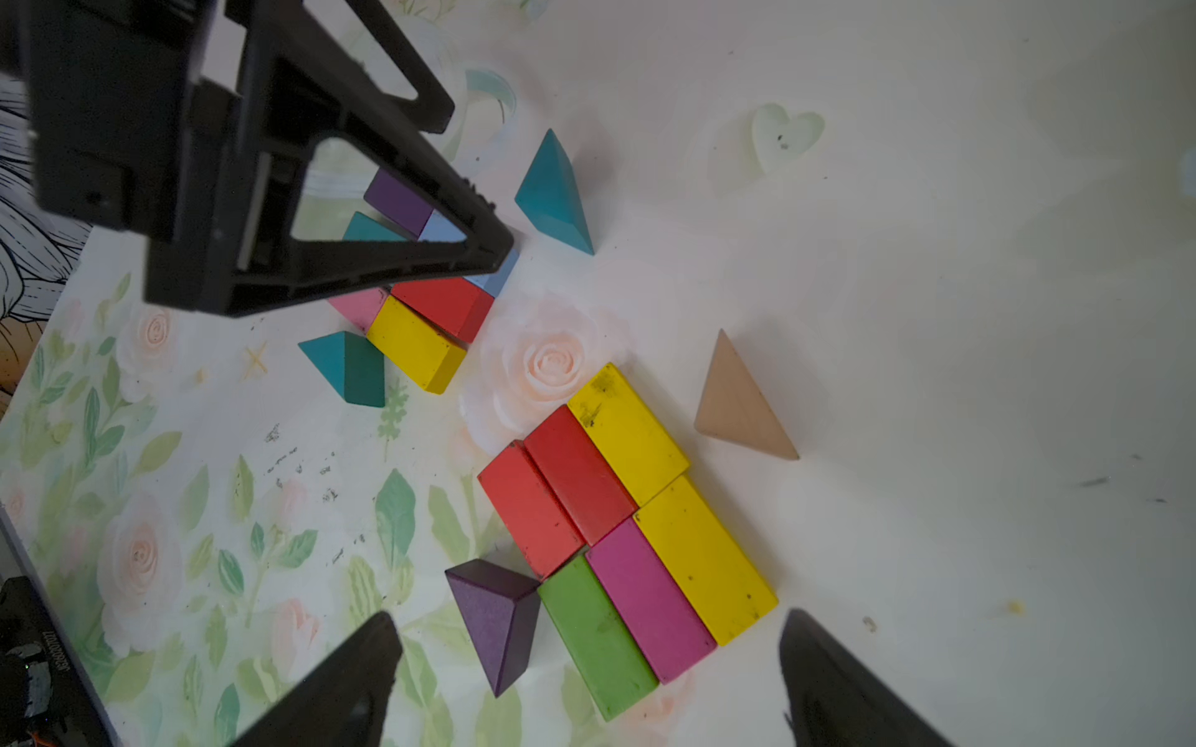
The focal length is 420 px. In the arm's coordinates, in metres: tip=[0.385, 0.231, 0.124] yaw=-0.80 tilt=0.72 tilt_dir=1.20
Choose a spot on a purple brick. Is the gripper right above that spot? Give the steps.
Purple brick: at (670, 634)
Going straight down, the gripper lands at: (665, 553)
Gap right in the picture ≈ 0.000 m
Gap up in the picture ≈ -0.031 m
Picture right, in the arm's axes = (cos(yaw), sin(yaw)) = (cos(-0.80), sin(-0.80)) = (0.697, -0.717)
Picture up, in the arm's axes = (-sin(yaw), cos(yaw)) = (0.717, 0.697)
Move = gap right × picture right + gap up × picture up = 0.000 × (0.697, -0.717) + (-0.031) × (0.717, 0.697) = (-0.022, -0.022) m
Target = tip + move = (0.385, 0.231) + (-0.022, -0.022) = (0.363, 0.209) m
Length of the move = √((-0.022)² + (-0.022)²) = 0.031 m
Lined up (within 0.02 m)? 0.031 ≥ 0.02, so no
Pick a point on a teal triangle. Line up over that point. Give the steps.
Teal triangle: at (545, 198)
Going straight down, the gripper lands at: (665, 553)
Gap right in the picture ≈ -0.052 m
Gap up in the picture ≈ 0.159 m
Picture right, in the arm's axes = (cos(yaw), sin(yaw)) = (cos(-0.80), sin(-0.80)) = (0.697, -0.717)
Picture up, in the arm's axes = (-sin(yaw), cos(yaw)) = (0.717, 0.697)
Move = gap right × picture right + gap up × picture up = -0.052 × (0.697, -0.717) + 0.159 × (0.717, 0.697) = (0.078, 0.148) m
Target = tip + move = (0.385, 0.231) + (0.078, 0.148) = (0.463, 0.379) m
Length of the move = √(0.078² + 0.148²) = 0.167 m
Already lined up (within 0.02 m)? 0.167 ≥ 0.02, so no
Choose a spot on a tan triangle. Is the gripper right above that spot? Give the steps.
Tan triangle: at (737, 418)
Going straight down, the gripper lands at: (665, 553)
Gap right in the picture ≈ 0.032 m
Gap up in the picture ≈ 0.054 m
Picture right, in the arm's axes = (cos(yaw), sin(yaw)) = (cos(-0.80), sin(-0.80)) = (0.697, -0.717)
Picture up, in the arm's axes = (-sin(yaw), cos(yaw)) = (0.717, 0.697)
Move = gap right × picture right + gap up × picture up = 0.032 × (0.697, -0.717) + 0.054 × (0.717, 0.697) = (0.061, 0.015) m
Target = tip + move = (0.385, 0.231) + (0.061, 0.015) = (0.446, 0.246) m
Length of the move = √(0.061² + 0.015²) = 0.063 m
Lined up (within 0.02 m)? 0.063 ≥ 0.02, so no
